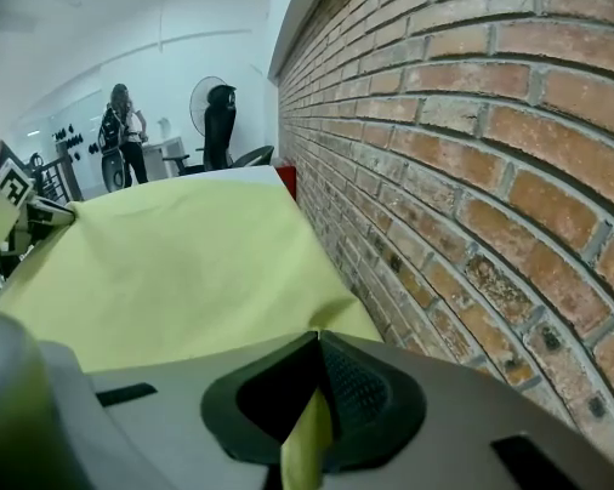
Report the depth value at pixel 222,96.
118 cm.
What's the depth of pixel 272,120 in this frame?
232 cm.
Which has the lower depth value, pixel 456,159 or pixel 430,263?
Pixel 456,159.
